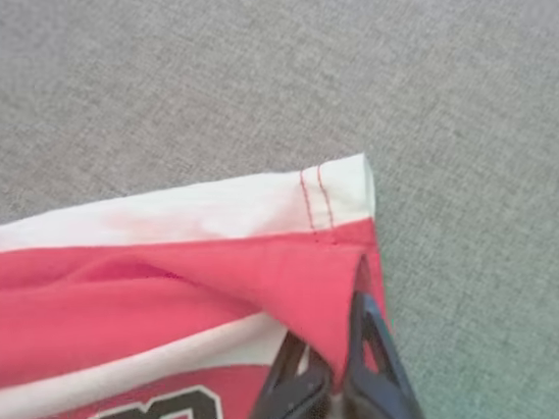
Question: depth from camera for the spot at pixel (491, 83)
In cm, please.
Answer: 16.4 cm.

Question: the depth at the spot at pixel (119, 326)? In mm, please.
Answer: 131 mm.

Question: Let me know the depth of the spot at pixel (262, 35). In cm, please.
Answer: 18.0 cm.

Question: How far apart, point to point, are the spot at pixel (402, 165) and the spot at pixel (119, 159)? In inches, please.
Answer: 3.6 in.

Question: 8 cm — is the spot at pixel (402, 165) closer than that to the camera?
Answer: No.

